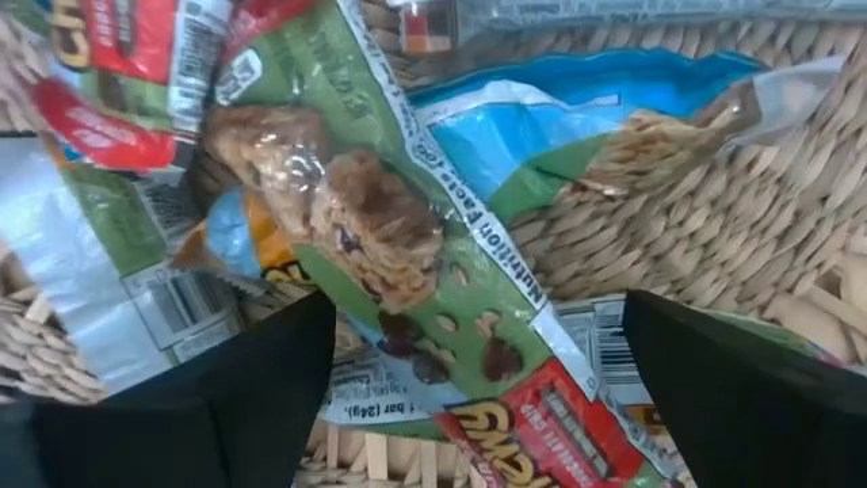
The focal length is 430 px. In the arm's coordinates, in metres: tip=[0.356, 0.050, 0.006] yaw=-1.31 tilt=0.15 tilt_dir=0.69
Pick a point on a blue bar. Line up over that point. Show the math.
Blue bar: at (542, 136)
Where the gripper would land: (475, 316)
Error right in the image: about 0.012 m
Error up in the image: about 0.043 m
Image right, in the arm's axes = (cos(yaw), sin(yaw)) = (cos(-1.31), sin(-1.31)) = (0.258, -0.966)
Image up, in the arm's axes = (-sin(yaw), cos(yaw)) = (0.966, 0.258)
Move = error right * image right + error up * image up = 0.012 * (0.258, -0.966) + 0.043 * (0.966, 0.258) = (0.045, 0.000) m
New position = tip + move = (0.356, 0.050) + (0.045, 0.000) = (0.401, 0.050) m
Length of the move = sqrt(0.045^2 + 0.000^2) = 0.045 m
Already lined up (within 0.02 m)? 0.045 >= 0.02, so no
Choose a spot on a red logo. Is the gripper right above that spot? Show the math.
Red logo: at (558, 429)
Where the gripper would land: (475, 316)
Error right in the image: about 0.016 m
Error up in the image: about -0.013 m
Image right, in the arm's axes = (cos(yaw), sin(yaw)) = (cos(-1.31), sin(-1.31)) = (0.258, -0.966)
Image up, in the arm's axes = (-sin(yaw), cos(yaw)) = (0.966, 0.258)
Move = error right * image right + error up * image up = 0.016 * (0.258, -0.966) + (-0.013) * (0.966, 0.258) = (-0.008, -0.019) m
New position = tip + move = (0.356, 0.050) + (-0.008, -0.019) = (0.348, 0.031) m
Length of the move = sqrt((-0.008)^2 + (-0.019)^2) = 0.021 m
Lined up (within 0.02 m)? 0.021 >= 0.02, so no
